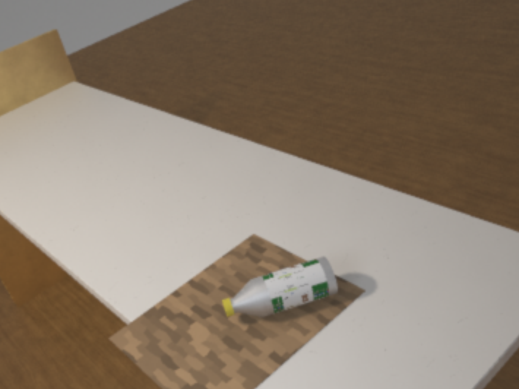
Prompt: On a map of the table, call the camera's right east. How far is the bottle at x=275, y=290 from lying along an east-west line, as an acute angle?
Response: 16°

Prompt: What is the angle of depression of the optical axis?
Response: 33°

